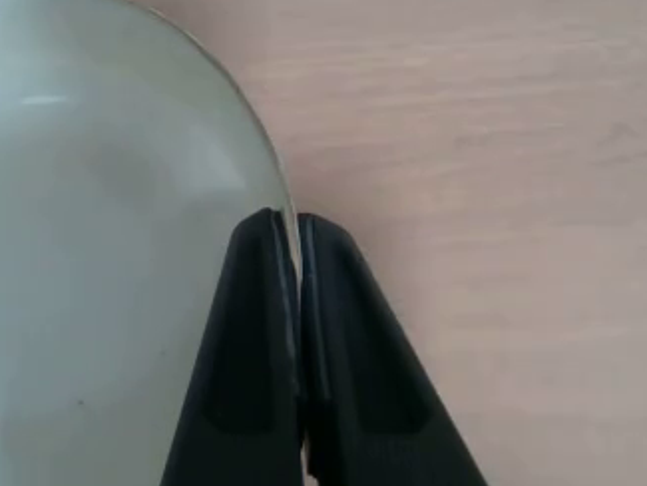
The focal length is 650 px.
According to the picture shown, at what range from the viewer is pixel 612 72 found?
0.228 metres

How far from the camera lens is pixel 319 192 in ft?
0.726

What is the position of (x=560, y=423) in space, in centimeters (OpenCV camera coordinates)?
(6.6, 5.1, 19.4)

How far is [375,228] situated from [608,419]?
8.6cm

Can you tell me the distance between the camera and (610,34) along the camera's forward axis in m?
0.233

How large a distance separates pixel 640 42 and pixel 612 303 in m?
0.091

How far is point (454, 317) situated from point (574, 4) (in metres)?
0.119

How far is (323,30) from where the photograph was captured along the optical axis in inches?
9.49

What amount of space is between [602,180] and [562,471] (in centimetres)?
9.0

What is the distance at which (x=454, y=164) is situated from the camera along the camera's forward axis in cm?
22.2

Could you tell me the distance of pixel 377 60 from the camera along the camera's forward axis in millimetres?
235

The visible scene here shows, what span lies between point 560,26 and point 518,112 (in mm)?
36

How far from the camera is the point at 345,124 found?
228 mm

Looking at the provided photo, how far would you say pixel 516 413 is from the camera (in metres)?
0.195

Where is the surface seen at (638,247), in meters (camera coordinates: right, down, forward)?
(0.093, 0.002, 0.209)

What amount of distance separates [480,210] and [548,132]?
0.035 meters

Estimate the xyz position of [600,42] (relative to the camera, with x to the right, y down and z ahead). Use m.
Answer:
(0.091, -0.067, 0.232)

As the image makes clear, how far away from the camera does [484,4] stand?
0.240m
